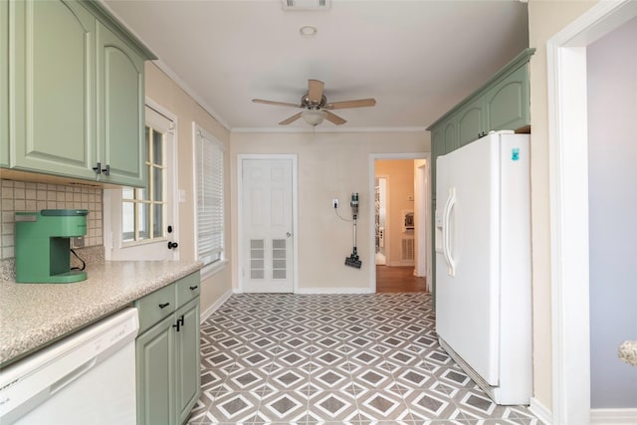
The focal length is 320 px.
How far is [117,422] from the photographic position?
1152 millimetres

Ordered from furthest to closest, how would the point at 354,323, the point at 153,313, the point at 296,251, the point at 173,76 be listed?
the point at 296,251 > the point at 354,323 > the point at 173,76 > the point at 153,313

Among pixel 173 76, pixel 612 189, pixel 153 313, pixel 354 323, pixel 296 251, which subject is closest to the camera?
pixel 153 313

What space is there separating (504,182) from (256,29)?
1.92m

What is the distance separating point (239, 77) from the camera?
9.70 feet

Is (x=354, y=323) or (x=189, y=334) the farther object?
(x=354, y=323)

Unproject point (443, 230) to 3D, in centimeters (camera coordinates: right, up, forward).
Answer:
(97, -14, 246)

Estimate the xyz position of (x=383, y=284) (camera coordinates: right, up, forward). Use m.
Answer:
(1.12, -1.23, 5.44)

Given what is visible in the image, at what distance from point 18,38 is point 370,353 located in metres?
2.88

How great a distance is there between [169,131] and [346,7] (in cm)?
184

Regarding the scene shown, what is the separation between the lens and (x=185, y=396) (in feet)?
5.66

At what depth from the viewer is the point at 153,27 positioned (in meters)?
2.16

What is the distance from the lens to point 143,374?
4.40ft

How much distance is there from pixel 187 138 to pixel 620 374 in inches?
148

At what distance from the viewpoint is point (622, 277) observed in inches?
68.9

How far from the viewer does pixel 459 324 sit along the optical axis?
93.0 inches

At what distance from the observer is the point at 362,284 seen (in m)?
4.79

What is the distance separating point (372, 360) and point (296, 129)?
3321 mm

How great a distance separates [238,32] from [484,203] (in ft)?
6.67

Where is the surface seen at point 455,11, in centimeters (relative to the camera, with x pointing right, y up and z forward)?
(87, 128, 200)

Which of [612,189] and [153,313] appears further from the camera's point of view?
[612,189]

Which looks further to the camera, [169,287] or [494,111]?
[494,111]

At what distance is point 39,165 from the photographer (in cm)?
119
